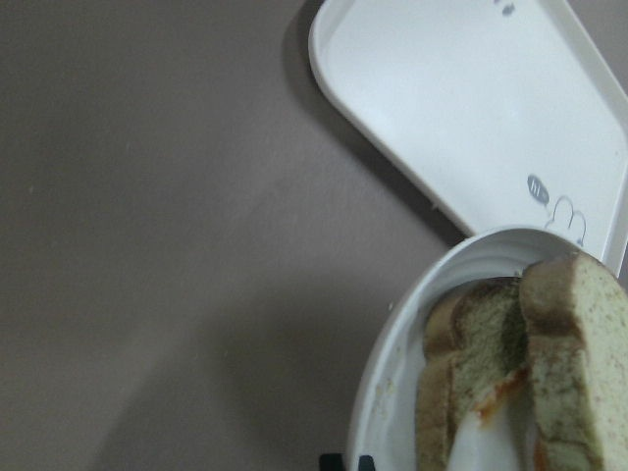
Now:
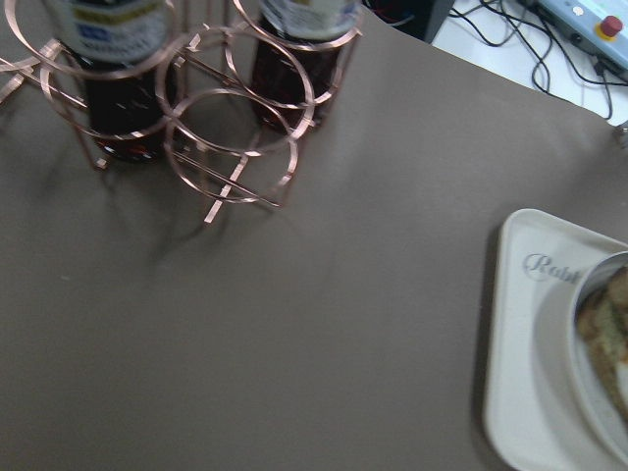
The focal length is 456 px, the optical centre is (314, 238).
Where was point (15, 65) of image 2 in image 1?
out of view
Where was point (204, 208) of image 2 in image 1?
out of view
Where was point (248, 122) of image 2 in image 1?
out of view
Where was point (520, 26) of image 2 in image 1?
out of view
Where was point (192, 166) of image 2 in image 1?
out of view
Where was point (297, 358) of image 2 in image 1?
out of view
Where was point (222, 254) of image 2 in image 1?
out of view
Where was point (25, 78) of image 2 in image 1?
out of view
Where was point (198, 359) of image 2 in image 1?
out of view
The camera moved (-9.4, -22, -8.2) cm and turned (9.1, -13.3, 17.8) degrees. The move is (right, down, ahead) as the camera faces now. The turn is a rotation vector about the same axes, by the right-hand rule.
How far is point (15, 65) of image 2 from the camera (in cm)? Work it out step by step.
Match in image 1: out of view, so can't triangulate
Estimated depth ~ 35.5 cm
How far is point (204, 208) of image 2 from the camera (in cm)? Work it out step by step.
Match in image 1: out of view, so can't triangulate
Estimated depth ~ 35.3 cm
